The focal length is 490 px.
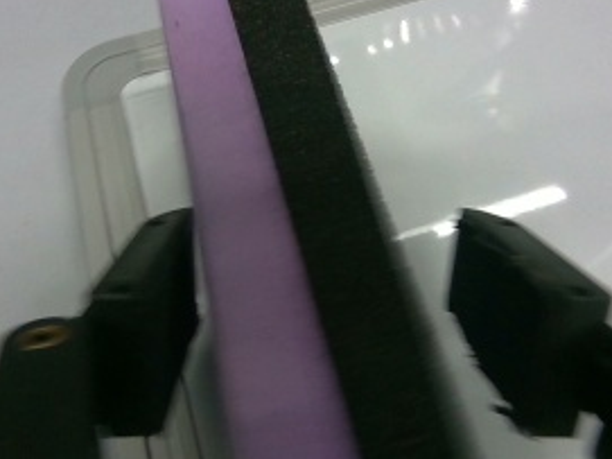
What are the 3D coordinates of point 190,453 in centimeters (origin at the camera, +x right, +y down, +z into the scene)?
(-2.5, 4.8, 10.5)

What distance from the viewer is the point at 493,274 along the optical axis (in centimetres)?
8.3

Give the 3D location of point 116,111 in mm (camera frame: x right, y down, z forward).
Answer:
(-57, -35, 144)

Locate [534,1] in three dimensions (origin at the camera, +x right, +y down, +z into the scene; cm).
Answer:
(7.3, -7.4, 16.1)

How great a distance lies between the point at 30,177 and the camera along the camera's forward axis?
0.483 feet

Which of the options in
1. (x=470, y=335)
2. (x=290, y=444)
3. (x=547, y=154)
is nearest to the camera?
(x=290, y=444)

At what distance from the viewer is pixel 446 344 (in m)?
0.097

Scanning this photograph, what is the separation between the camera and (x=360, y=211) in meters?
0.084

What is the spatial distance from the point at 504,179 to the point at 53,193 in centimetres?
13.0

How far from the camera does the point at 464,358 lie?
9.6 cm

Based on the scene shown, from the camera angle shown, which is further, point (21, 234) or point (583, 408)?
point (21, 234)

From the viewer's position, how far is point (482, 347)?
0.289ft

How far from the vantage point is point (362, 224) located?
0.272 feet

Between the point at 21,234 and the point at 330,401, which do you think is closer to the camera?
the point at 330,401

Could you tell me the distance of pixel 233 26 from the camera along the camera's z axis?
10.0cm

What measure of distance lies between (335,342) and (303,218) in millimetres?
21

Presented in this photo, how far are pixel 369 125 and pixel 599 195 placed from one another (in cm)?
6.2

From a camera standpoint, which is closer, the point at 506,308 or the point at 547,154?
the point at 506,308

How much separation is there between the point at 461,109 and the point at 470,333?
7.6 centimetres

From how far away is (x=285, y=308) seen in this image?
0.248 ft

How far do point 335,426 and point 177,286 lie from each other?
3.4 cm

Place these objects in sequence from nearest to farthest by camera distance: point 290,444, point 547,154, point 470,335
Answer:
point 290,444
point 470,335
point 547,154

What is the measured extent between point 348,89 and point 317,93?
5.6 cm
